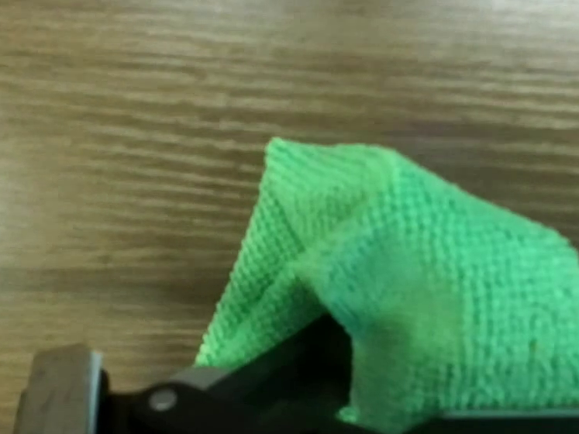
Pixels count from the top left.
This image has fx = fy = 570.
**Question:** Please identify which of the green cloth at column 477, row 300 and point column 360, row 100 is nearest the camera. Answer in a sentence.
**Answer:** The green cloth at column 477, row 300 sits closer.

**Question:** Please identify which of point column 543, row 394 and the worktop at column 104, row 99 is nearest the camera. Answer in a sentence.
**Answer:** Point column 543, row 394 sits closer.

**Question:** Please identify which of point column 419, row 58 and point column 480, row 319 is nearest the camera. Answer in a sentence.
**Answer:** Point column 480, row 319 sits closer.

**Question:** does point column 144, row 2 exceed 2.2 in in distance from the camera
True or false?
**Answer:** True.

